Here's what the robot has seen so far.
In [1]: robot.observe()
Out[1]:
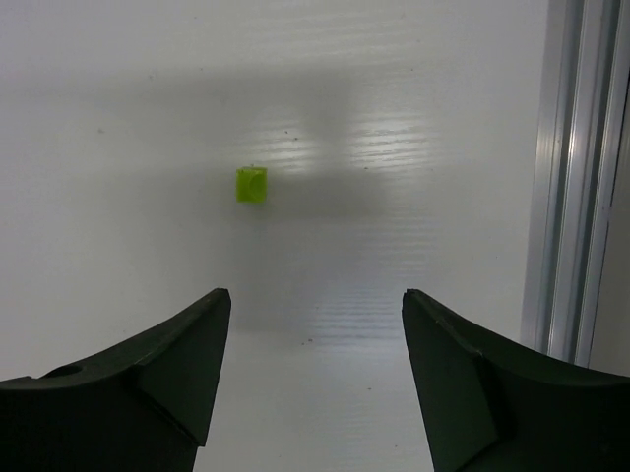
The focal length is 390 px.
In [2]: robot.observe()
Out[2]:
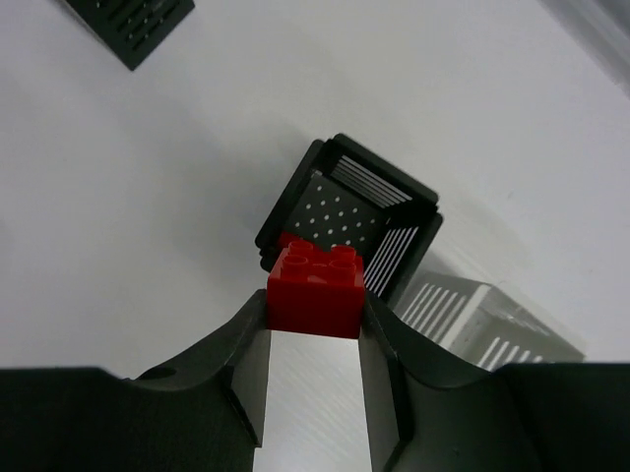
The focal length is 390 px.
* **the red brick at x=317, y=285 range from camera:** 124mm.
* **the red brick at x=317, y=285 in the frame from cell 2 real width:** 31mm.
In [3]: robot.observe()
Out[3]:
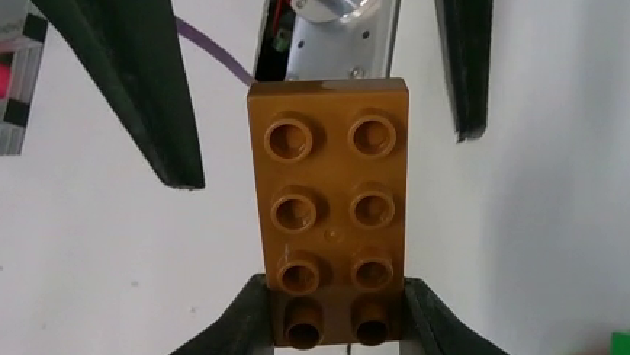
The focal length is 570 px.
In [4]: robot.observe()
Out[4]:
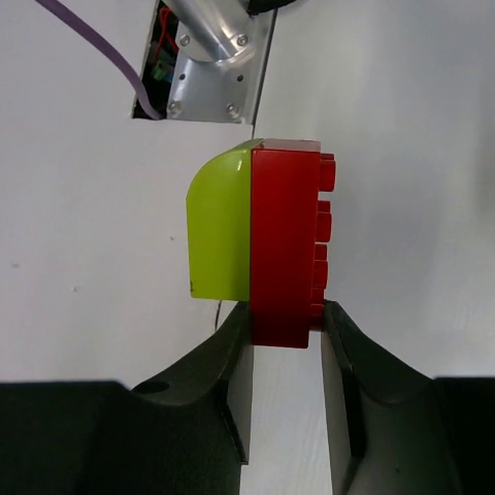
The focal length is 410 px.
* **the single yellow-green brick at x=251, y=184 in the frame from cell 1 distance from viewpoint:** 189mm.
